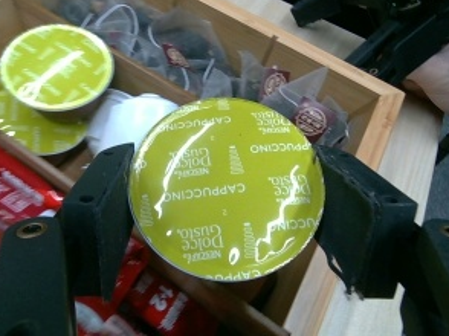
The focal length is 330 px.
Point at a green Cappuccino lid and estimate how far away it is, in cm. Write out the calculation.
Position in the image: (226, 182)
Endpoints: (158, 122), (293, 257)
Size in pixels = sqrt((293 - 158)**2 + (257 - 122)**2) = 191 px
True size ~ 4.9 cm
Depth = focal length * true size / size in pixels = 330 * 4.9 / 191 = 8.5 cm
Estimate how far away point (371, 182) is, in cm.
7.6
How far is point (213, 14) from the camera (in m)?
0.209
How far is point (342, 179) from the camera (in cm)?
8.0
